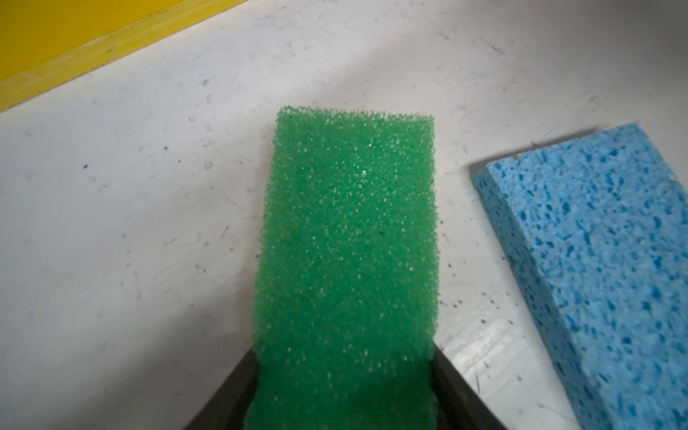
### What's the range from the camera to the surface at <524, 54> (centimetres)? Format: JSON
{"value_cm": 13.9}

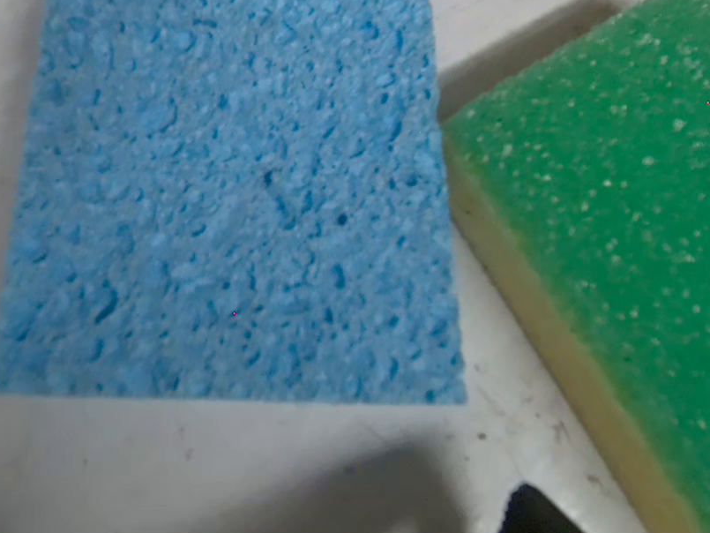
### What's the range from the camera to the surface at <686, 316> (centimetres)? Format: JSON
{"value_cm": 11.5}

